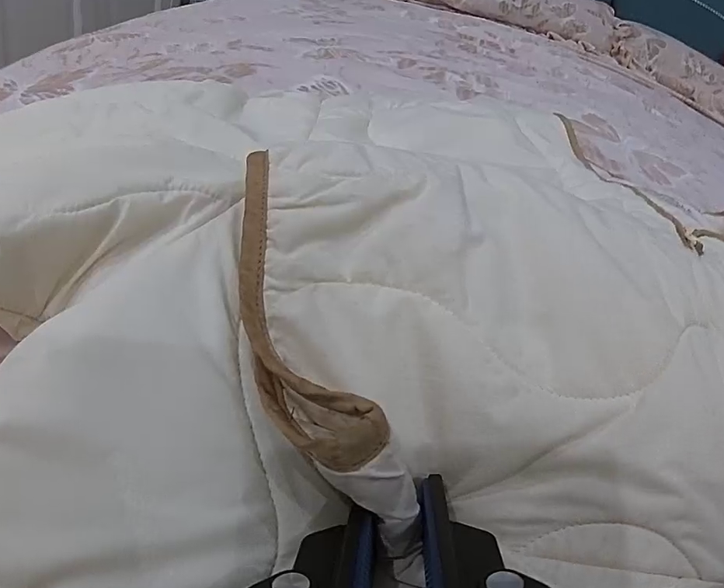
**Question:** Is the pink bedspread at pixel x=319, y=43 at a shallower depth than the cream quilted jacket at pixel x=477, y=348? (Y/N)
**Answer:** N.

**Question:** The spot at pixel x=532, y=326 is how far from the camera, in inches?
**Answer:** 4.9 in.

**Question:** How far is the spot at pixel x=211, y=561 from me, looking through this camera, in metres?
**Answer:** 0.082 m.

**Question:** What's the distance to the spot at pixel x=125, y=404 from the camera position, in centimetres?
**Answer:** 9.5 cm.

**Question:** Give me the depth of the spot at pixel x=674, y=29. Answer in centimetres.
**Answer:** 113.9 cm.

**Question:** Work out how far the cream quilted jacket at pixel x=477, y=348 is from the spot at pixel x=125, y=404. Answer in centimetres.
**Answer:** 8.6 cm.

